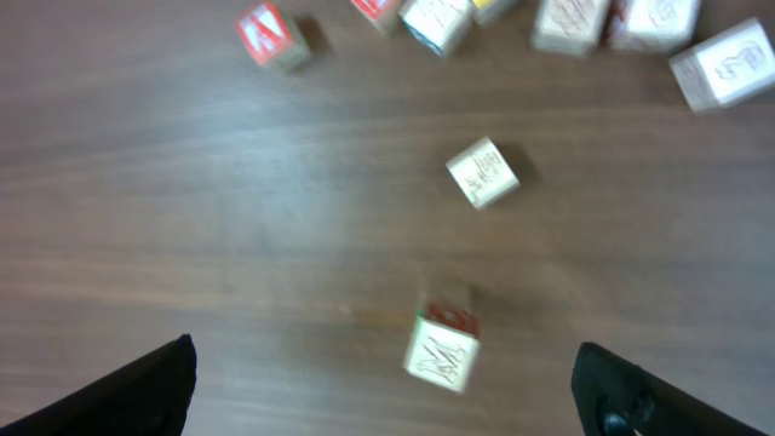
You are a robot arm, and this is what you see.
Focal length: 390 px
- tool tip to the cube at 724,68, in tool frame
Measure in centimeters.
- 17.7 cm to the right, 5.7 cm up, 14.7 cm forward
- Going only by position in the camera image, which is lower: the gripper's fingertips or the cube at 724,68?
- the gripper's fingertips
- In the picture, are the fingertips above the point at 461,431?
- yes
